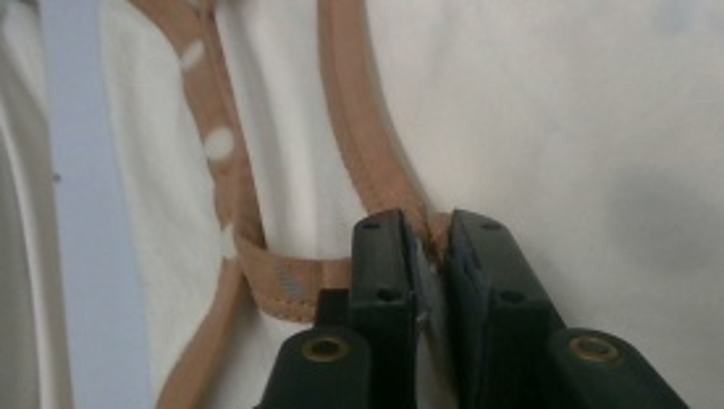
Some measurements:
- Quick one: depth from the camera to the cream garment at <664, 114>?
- The camera is 12.4 centimeters from the cream garment at <664, 114>.
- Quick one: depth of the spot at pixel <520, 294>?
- The camera is 7.6 centimeters from the spot at pixel <520, 294>.
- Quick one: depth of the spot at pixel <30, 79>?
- The camera is 22.7 centimeters from the spot at pixel <30, 79>.
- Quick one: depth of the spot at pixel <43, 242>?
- The camera is 18.7 centimeters from the spot at pixel <43, 242>.
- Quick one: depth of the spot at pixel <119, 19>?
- The camera is 17.0 centimeters from the spot at pixel <119, 19>.
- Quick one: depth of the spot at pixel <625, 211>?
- The camera is 11.8 centimeters from the spot at pixel <625, 211>.
